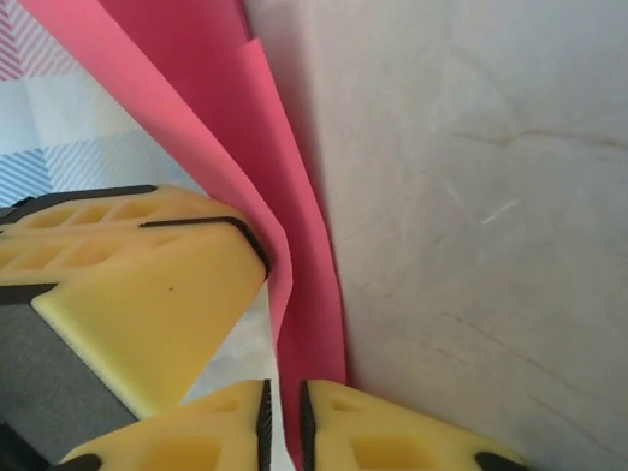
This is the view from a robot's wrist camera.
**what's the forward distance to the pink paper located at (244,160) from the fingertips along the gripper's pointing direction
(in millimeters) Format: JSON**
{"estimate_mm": 19}

